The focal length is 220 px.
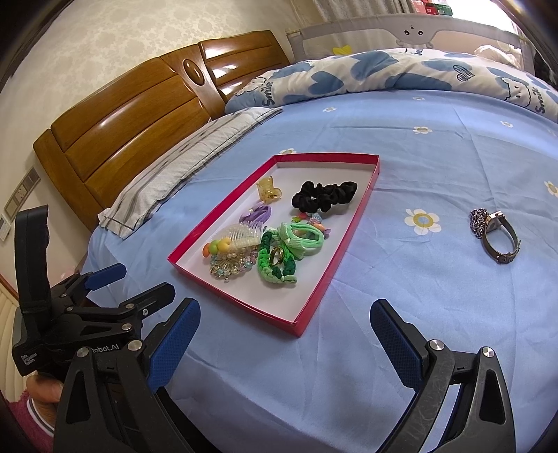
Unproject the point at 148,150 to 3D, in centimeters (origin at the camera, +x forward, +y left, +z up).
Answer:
(77.7, 62.0, 40.7)

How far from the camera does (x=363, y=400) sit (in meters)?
0.116

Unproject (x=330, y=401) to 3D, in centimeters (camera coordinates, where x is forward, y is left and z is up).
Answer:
(12.4, -3.4, -12.1)

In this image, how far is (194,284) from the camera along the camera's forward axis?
257 mm

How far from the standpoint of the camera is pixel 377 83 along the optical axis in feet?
2.070

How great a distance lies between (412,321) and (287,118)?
0.729m

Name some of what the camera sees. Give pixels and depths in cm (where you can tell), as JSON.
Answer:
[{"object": "shallow red box", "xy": [331, 255]}, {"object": "chain", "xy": [478, 221]}, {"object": "black scrunchie", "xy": [324, 195], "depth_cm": 26.1}]

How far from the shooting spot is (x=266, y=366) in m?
0.160

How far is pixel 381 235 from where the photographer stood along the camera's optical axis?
225mm

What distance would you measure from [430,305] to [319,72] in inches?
37.88

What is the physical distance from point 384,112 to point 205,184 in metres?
0.533

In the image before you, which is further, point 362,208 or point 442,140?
point 442,140

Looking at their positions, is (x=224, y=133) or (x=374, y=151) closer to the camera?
(x=374, y=151)

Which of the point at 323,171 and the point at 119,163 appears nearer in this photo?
the point at 323,171

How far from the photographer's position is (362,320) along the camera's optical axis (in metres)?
0.165

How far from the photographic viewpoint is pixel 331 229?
0.842ft

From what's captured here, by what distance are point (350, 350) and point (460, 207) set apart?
0.743ft

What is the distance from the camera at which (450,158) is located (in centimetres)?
27.3
